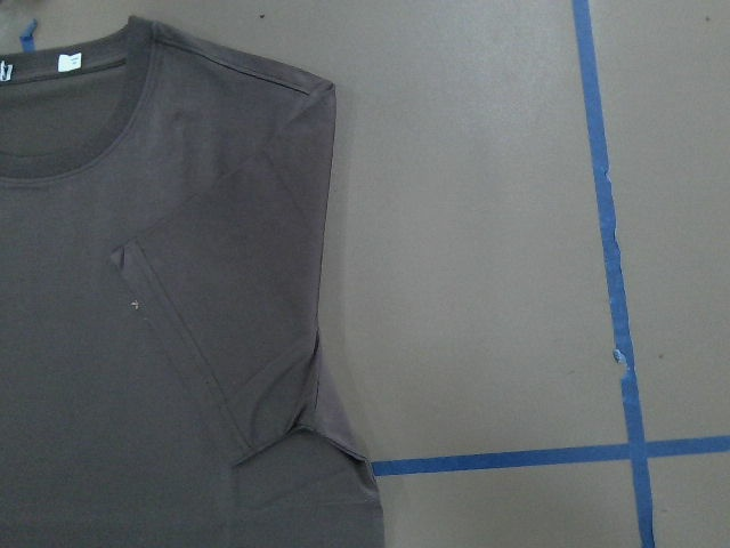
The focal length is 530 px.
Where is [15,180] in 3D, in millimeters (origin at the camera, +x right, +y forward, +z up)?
(-266, 398, 69)

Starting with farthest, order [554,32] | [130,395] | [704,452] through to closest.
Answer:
[130,395] → [554,32] → [704,452]

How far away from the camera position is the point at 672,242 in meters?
0.332

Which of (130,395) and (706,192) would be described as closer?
(706,192)

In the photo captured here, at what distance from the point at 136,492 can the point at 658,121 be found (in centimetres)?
43.2

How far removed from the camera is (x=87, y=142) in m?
0.391

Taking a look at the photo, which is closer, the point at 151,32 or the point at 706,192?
the point at 706,192

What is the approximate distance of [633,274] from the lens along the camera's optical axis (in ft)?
1.098

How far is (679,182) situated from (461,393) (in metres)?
0.193

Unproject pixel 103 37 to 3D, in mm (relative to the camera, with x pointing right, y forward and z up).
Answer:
(-197, 393, 176)

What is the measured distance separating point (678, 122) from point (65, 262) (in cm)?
43.3

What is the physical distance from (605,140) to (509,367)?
15.9cm

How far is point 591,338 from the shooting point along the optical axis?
0.337 m

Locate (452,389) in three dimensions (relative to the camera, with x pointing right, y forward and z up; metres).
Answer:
(0.056, 0.347, -0.077)

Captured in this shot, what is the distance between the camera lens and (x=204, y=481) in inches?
14.36

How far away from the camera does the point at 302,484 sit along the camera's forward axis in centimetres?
35.5

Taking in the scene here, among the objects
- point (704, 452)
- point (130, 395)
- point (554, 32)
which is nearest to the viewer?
point (704, 452)

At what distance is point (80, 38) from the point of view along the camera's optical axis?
39.5 cm

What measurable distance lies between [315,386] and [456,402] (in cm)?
9.5

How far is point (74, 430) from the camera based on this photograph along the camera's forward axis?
38.0cm

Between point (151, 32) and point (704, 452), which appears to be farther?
point (151, 32)

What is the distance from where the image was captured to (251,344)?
0.363 metres

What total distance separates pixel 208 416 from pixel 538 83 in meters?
0.317
